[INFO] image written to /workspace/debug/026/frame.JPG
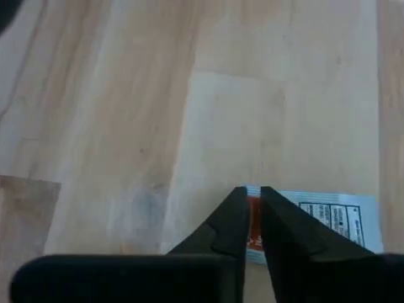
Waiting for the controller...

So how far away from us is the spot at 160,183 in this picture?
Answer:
97mm.
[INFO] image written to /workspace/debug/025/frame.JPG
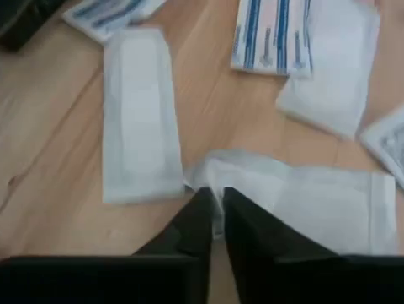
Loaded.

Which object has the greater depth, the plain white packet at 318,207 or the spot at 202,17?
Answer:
The spot at 202,17.
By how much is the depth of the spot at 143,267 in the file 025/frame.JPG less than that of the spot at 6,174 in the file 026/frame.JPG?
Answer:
67mm.
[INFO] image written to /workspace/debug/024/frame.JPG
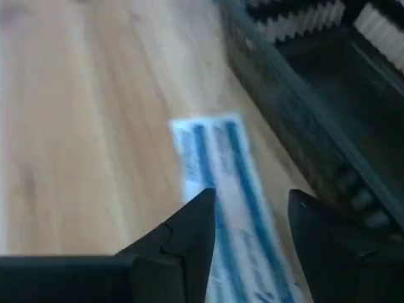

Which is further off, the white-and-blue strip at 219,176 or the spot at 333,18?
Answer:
The spot at 333,18.
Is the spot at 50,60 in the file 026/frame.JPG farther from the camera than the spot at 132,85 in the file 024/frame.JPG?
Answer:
No.
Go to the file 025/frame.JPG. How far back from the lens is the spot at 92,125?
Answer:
122mm.
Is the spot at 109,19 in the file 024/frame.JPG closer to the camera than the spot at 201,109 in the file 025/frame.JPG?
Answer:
No.
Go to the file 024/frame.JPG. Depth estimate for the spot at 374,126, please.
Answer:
134mm.
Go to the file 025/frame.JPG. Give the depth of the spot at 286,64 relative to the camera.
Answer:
135mm.
